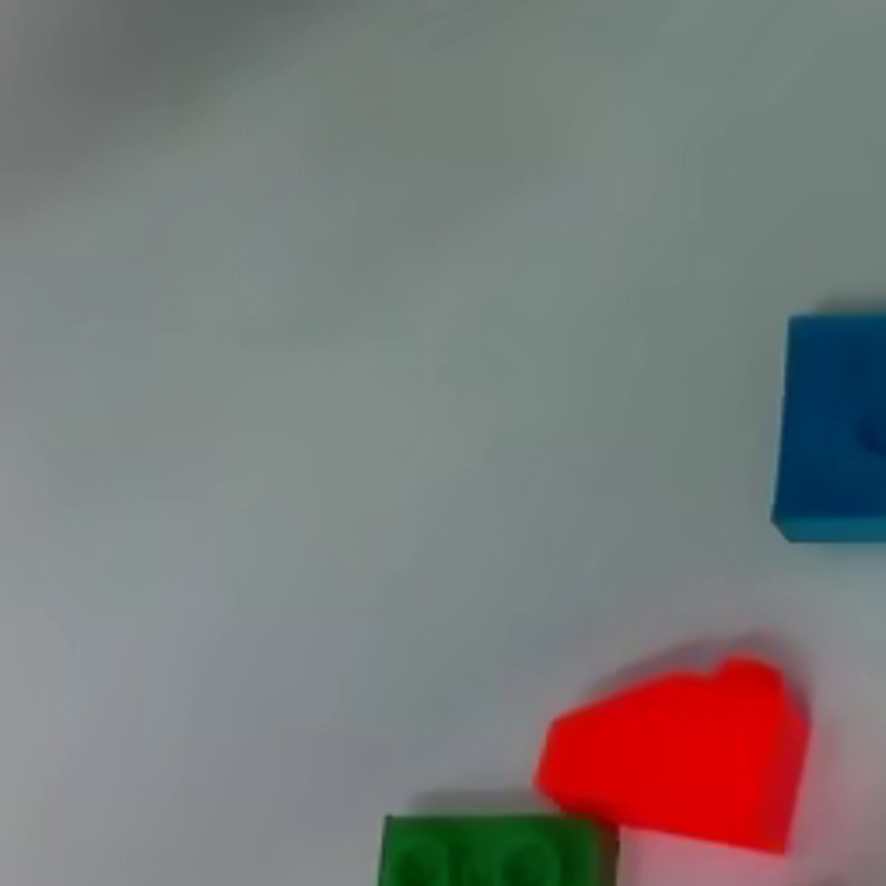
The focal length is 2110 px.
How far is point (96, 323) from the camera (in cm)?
36.1
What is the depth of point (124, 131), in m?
0.38
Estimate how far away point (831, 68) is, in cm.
33.4
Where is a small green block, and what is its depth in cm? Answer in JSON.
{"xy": [464, 877], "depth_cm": 28.7}
